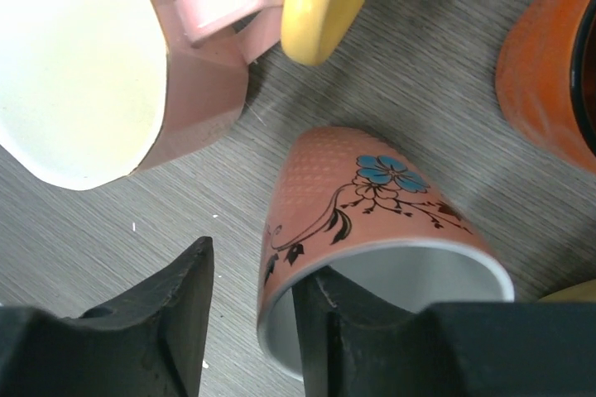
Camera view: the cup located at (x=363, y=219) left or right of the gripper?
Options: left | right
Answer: right
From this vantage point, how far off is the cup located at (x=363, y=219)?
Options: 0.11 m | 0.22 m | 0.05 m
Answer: 0.11 m
